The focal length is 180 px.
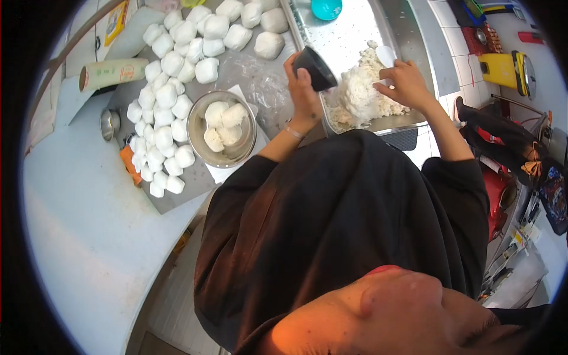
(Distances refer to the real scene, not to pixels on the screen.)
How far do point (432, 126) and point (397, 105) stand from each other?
20.7cm

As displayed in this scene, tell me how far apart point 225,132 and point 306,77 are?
368mm

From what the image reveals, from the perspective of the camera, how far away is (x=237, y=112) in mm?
452

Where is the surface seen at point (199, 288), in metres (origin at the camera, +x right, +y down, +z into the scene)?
(-0.126, 0.135, 0.161)

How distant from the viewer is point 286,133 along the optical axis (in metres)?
0.335

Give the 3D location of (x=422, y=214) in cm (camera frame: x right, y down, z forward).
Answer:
(13.3, 4.3, 17.1)

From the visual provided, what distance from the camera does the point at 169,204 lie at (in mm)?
693

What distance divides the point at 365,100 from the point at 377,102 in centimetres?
16.0

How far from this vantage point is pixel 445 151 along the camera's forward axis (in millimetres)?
274

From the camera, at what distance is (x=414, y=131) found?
84.1 cm

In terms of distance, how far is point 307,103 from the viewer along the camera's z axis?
0.285 m

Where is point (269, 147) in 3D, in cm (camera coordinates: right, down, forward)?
(-6.6, -5.4, 33.6)

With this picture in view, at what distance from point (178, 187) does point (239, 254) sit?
63.5 cm

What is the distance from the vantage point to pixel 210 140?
498mm

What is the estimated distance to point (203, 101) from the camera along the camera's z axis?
457mm

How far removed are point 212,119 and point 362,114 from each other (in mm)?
418

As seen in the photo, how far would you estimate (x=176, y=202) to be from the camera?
0.680 meters
